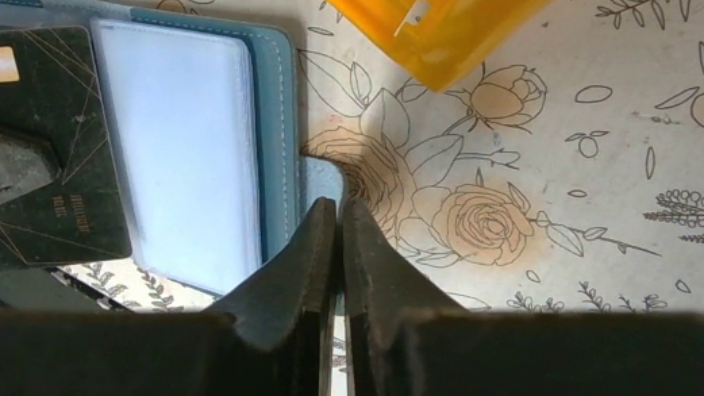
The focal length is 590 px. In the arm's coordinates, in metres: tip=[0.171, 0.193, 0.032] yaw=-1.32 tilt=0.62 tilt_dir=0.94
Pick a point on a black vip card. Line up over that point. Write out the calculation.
Black vip card: at (14, 76)
Where the gripper would land: (382, 163)
Error right in the picture ≈ -0.113 m
Error up in the picture ≈ 0.022 m
Picture right, in the arm's axes = (cos(yaw), sin(yaw)) = (cos(-1.32), sin(-1.32)) = (0.248, -0.969)
Picture up, in the arm's axes = (-sin(yaw), cos(yaw)) = (0.969, 0.248)
Move = error right · picture right + error up · picture up = -0.113 · (0.248, -0.969) + 0.022 · (0.969, 0.248) = (-0.007, 0.115) m
Target = tip + move = (0.171, 0.193) + (-0.007, 0.115) = (0.164, 0.308) m
Length of the move = √((-0.007)² + 0.115²) = 0.115 m
Lined up to begin with (within 0.02 m)? 0.115 ≥ 0.02, so no
